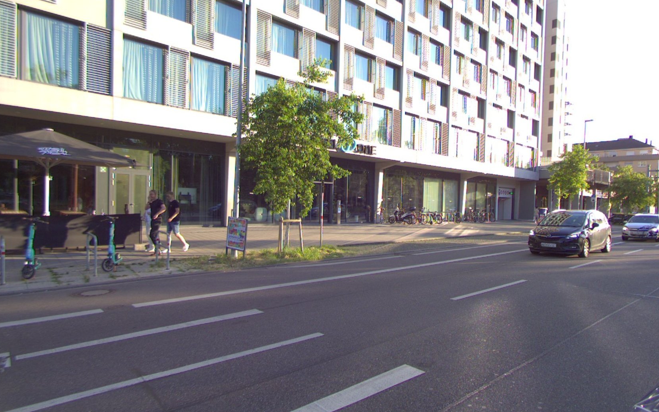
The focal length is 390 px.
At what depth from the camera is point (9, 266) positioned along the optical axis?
9.15m

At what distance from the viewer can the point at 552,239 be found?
13.5 metres

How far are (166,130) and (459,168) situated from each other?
23867mm

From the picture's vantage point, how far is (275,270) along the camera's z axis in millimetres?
9898

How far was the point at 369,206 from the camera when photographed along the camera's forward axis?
28416mm

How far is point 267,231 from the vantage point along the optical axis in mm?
18360

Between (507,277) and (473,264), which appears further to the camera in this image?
(473,264)

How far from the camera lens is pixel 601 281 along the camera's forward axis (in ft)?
27.6

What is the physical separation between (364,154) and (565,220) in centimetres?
1216

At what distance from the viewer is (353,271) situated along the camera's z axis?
9862 millimetres

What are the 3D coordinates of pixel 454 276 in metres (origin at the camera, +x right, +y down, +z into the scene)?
(2.88, 1.57, 9.04)

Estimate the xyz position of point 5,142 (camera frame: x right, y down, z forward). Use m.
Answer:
(-9.07, -1.73, 11.09)

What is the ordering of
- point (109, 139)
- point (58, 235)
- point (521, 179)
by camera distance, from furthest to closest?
point (521, 179)
point (109, 139)
point (58, 235)

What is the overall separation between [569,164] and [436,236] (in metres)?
16.9

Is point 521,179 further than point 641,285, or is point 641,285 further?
point 521,179

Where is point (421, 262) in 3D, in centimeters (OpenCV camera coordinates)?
(274, 161, 1170)

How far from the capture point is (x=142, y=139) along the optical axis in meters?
17.8

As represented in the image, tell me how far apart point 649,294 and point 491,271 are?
10.7 feet

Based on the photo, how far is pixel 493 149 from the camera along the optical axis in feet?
116

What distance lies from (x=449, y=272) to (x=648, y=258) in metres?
8.04

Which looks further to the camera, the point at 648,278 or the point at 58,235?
the point at 58,235

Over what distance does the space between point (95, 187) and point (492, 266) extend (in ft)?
51.2

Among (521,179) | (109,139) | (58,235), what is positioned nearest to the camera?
(58,235)
